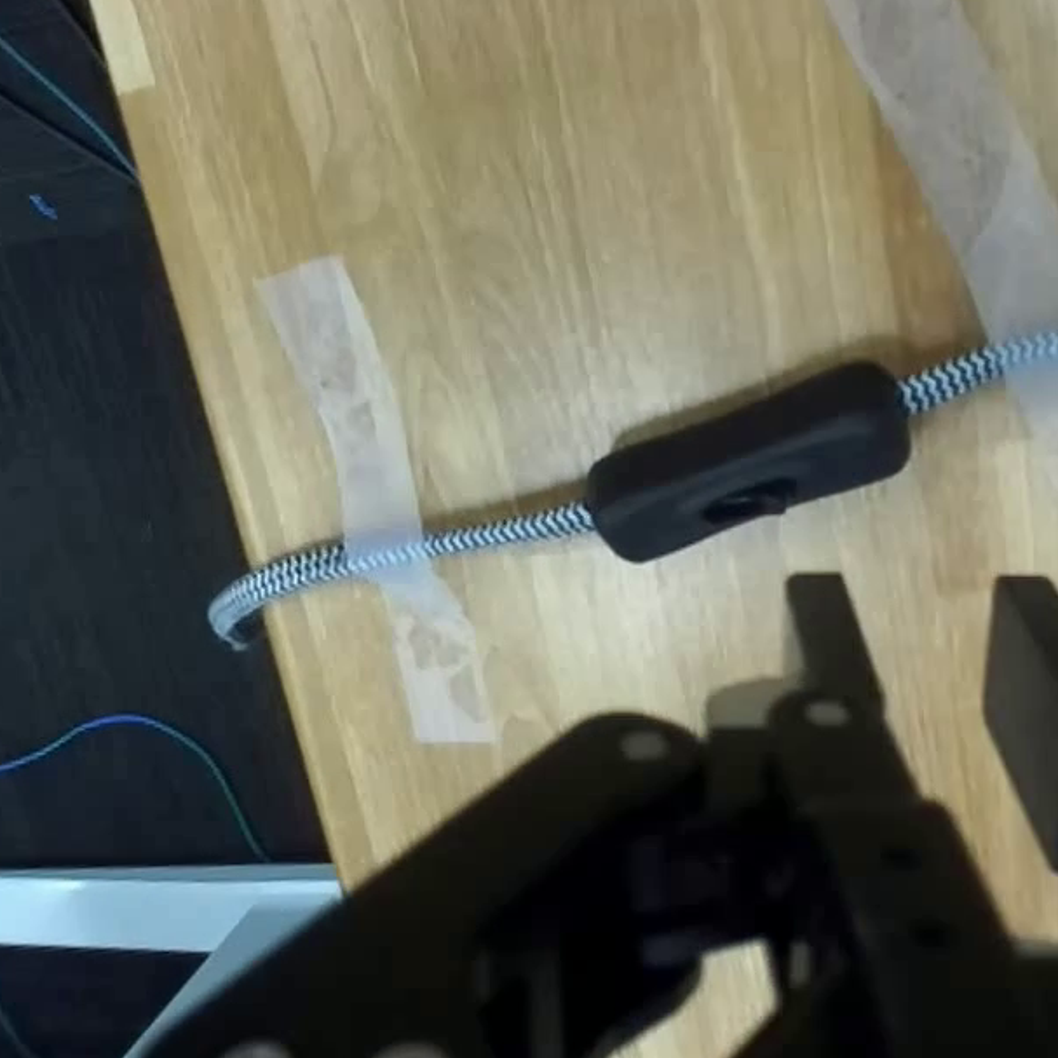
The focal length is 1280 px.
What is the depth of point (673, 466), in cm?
22.5
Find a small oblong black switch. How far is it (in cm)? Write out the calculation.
Pixel: (811, 441)
Endpoints: (593, 515), (904, 407)
Span in pixels = √((904 − 593)² + (515 − 407)²) = 329 px
Physical span ≈ 5.8 cm
Distance = focal length × physical span ÷ span in pixels = 1280 × 5.8 ÷ 329 = 22.6 cm
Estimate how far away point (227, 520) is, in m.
1.111
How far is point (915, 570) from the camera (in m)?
0.244
